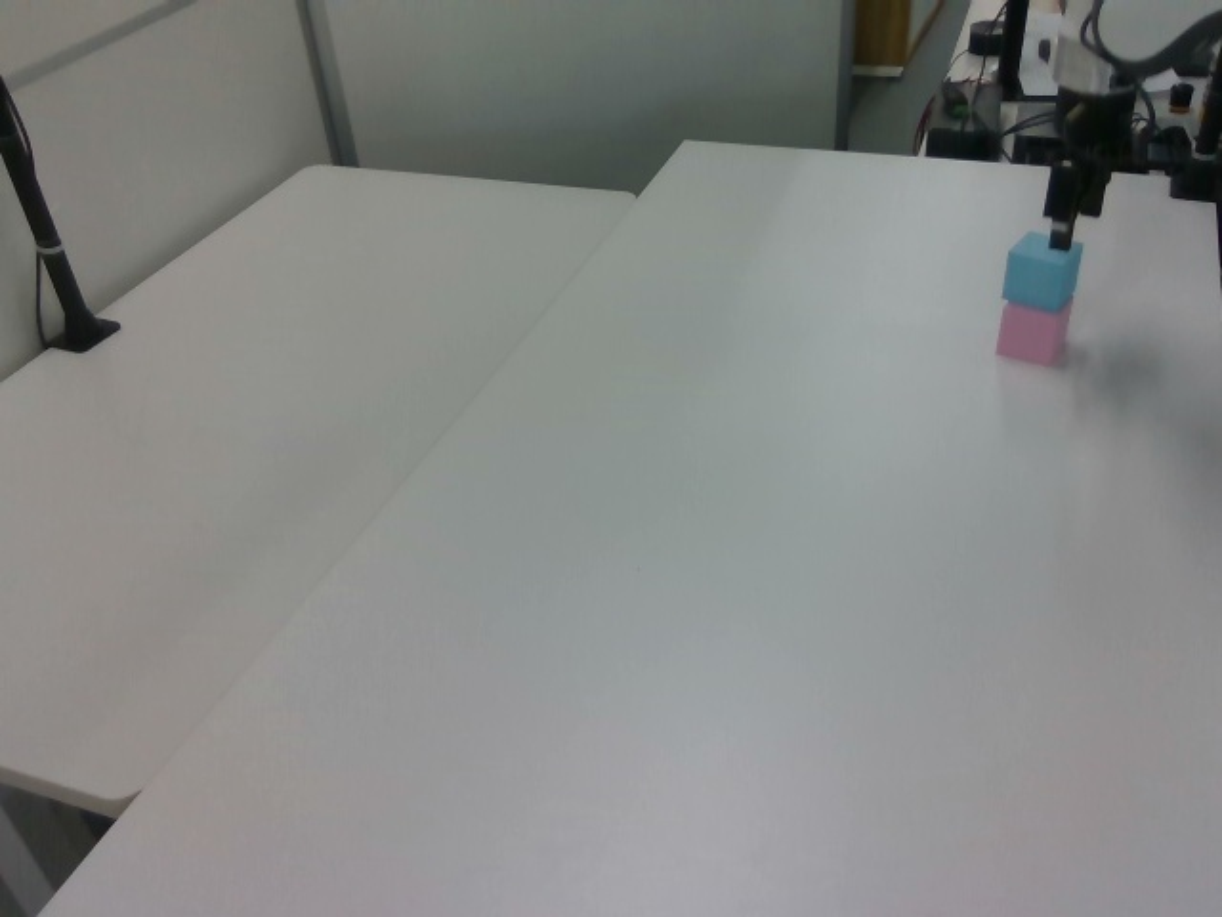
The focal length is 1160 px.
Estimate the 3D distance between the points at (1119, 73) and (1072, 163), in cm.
9.3
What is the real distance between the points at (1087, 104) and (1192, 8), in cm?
21.4
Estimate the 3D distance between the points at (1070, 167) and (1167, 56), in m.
0.183
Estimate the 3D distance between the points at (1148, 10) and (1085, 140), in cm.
20.9
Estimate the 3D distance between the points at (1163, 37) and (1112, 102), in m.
0.170
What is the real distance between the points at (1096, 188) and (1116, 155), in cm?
3.8
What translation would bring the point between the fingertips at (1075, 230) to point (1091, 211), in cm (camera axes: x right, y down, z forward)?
2.6, -2.6, 2.3
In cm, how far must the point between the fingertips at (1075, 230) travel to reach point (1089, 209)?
4.3
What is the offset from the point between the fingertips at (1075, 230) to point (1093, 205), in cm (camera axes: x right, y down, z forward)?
2.6, -3.1, 1.8
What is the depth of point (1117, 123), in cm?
116.2
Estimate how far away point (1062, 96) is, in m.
1.177
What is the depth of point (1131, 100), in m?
1.155
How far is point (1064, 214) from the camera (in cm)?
119.2
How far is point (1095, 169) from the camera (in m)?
1.199
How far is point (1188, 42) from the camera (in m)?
0.978
